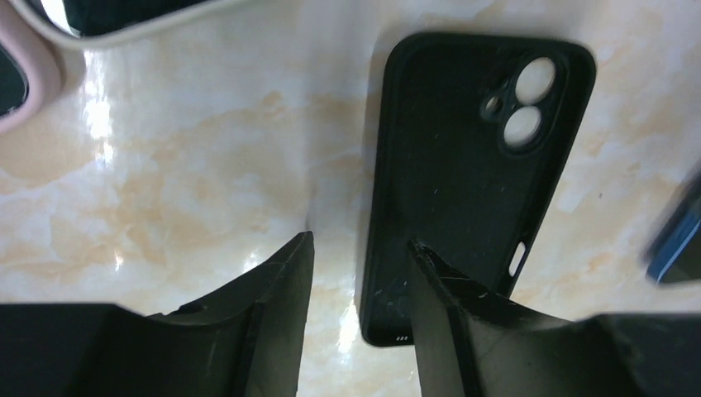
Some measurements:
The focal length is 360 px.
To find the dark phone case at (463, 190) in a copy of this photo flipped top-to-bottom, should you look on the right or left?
Right
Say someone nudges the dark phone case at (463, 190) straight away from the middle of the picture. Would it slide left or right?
Right
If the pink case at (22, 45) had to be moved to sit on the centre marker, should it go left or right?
Right
